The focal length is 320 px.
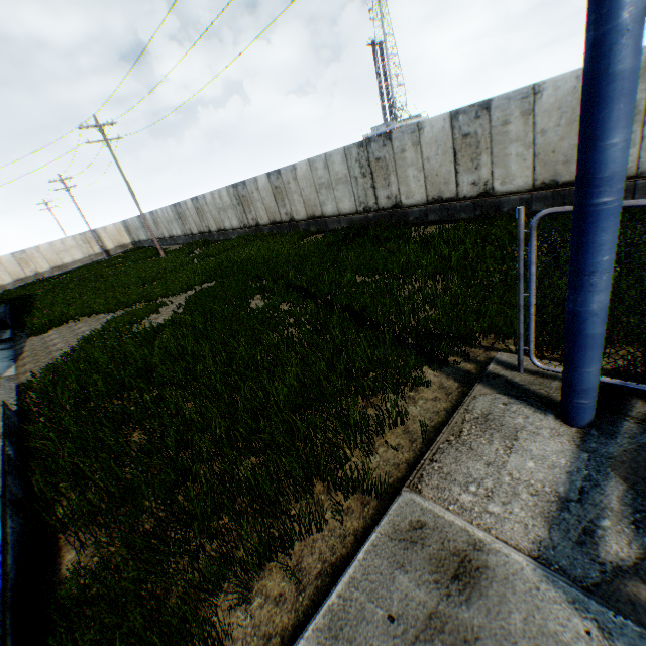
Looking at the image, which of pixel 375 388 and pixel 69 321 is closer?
pixel 375 388

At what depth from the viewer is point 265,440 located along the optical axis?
4.44 metres

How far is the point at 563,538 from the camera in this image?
2.65 meters

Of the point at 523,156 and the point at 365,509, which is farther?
the point at 523,156

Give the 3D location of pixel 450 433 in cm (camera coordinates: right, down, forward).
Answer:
(152, 132, 385)

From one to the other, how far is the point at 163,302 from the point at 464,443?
13046mm

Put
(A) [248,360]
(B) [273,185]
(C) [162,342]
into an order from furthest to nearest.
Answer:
(B) [273,185] → (C) [162,342] → (A) [248,360]

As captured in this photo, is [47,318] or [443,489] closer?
[443,489]

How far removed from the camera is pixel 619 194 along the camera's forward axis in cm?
244

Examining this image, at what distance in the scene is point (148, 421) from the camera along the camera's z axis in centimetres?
557

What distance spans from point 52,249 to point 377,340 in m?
47.2

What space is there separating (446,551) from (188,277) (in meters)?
15.3

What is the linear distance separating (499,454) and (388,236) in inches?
416

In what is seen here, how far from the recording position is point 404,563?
2789 mm

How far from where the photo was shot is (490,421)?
12.6 feet

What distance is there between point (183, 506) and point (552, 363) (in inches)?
200

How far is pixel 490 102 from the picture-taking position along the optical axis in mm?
10102

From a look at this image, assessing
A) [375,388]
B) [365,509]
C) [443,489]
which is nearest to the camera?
[443,489]

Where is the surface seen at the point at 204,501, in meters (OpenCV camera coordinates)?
(-1.50, 2.26, 4.10)

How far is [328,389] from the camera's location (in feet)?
16.8

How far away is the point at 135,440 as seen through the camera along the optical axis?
5.15 metres

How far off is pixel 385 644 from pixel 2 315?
24.3 meters

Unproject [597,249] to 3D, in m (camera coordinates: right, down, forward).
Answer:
(2.23, -0.59, 2.62)
